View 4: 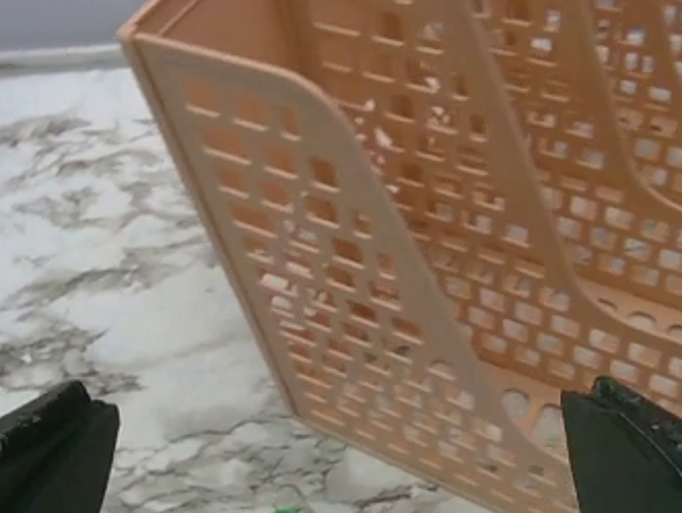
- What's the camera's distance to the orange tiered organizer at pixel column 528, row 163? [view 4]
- The camera is 34cm from the orange tiered organizer at pixel column 528, row 163.
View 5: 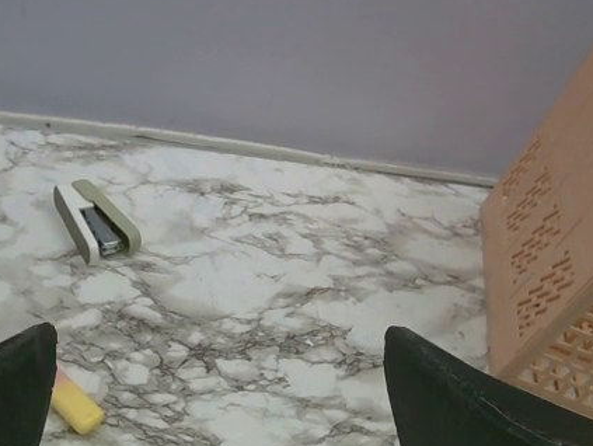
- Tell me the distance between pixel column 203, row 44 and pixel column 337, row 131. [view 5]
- About 23cm apart.
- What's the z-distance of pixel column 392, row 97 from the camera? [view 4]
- The camera is 35cm from pixel column 392, row 97.
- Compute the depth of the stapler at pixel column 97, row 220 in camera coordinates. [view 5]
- Its depth is about 53cm.
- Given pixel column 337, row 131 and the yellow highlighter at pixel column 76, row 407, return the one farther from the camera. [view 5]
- Pixel column 337, row 131, I'd say.
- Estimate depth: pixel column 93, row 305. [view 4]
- The camera is 56cm from pixel column 93, row 305.
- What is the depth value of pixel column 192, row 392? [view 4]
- Around 51cm.
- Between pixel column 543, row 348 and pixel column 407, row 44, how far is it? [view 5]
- They're about 41cm apart.
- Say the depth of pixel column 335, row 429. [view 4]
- That's 46cm.
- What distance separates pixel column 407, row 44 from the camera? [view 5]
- It's roughly 73cm from the lens.
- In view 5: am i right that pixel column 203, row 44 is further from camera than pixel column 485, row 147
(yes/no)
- no
